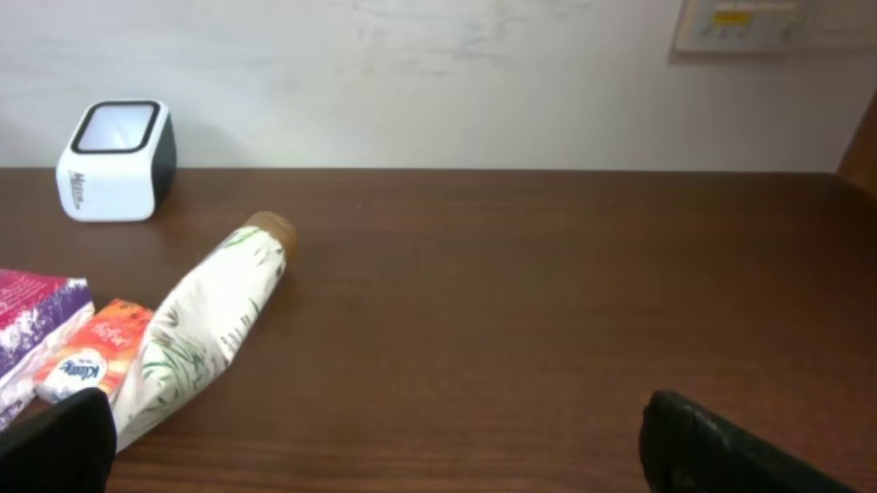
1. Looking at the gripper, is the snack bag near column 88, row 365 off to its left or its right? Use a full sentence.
To grasp the snack bag near column 88, row 365, the jaws have to slide left.
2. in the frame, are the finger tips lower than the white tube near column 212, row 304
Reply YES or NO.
YES.
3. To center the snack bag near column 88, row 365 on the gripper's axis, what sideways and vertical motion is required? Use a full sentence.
In gripper coordinates, pointing the fingers straight at the snack bag near column 88, row 365 calls for a shift of 16.6 cm to the left and 12.8 cm down.
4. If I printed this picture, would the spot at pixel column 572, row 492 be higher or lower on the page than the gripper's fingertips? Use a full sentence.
The spot at pixel column 572, row 492 is lower in the picture.
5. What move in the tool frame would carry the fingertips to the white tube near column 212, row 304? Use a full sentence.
In the tool frame, the offset from the fingertips to the white tube near column 212, row 304 is 10.3 cm to the left, 11.3 cm down and 21.2 cm forward.
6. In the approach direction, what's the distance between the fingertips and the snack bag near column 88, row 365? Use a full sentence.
The along-axis distance from the fingertips to the snack bag near column 88, row 365 works out to 16.9 cm.
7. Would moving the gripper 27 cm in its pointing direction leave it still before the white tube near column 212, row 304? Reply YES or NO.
NO
